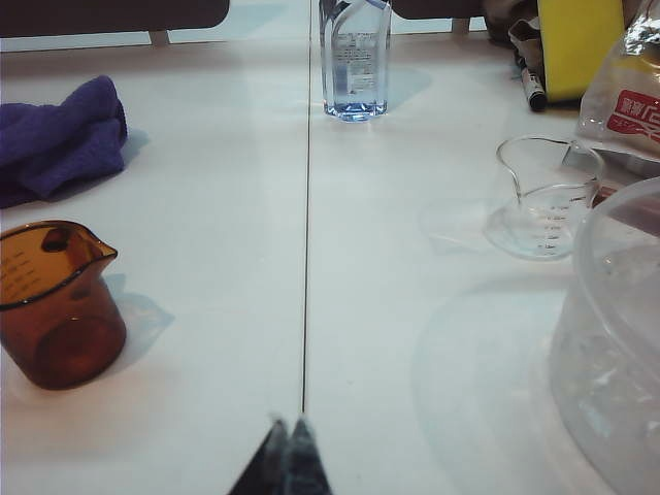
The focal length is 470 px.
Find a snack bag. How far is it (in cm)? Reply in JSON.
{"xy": [630, 97], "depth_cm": 32.5}
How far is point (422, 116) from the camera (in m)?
0.446
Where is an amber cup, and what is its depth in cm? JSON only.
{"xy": [58, 304], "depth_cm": 19.8}
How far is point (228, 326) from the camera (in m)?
0.254
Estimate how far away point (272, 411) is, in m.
0.214
